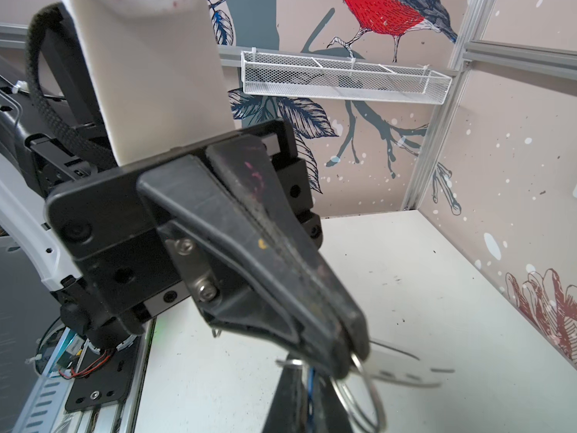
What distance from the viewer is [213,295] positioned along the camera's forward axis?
10.5 centimetres

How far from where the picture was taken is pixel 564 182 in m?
0.453

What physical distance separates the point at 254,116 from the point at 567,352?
789mm

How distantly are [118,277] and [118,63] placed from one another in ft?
0.229

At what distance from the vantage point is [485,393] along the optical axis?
0.389 meters

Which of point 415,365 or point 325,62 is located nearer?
point 415,365

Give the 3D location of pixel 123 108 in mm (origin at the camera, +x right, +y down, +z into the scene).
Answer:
(-57, -35, 95)

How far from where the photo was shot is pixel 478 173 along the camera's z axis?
0.621 m

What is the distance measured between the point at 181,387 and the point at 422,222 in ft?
2.257

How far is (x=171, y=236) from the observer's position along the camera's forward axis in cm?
9.3

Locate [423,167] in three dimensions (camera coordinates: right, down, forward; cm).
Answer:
(41.8, -14.1, 76.8)

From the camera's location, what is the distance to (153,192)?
8.4cm

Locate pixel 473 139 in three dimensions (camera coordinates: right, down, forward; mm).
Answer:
(471, -183, 625)

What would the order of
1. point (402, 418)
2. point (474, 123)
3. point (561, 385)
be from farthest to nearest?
point (474, 123), point (561, 385), point (402, 418)

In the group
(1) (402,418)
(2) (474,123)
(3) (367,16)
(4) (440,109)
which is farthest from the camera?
(4) (440,109)

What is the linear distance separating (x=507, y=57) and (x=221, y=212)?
70.8 cm

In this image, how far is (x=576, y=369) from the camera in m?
0.420

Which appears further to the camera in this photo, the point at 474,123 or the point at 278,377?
the point at 474,123

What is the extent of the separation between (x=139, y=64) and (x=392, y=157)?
0.767 m

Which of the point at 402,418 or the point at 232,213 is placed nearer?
the point at 232,213

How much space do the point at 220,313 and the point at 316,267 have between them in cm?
5.7

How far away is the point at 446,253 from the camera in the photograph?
2.100 feet

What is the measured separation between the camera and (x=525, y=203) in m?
0.522
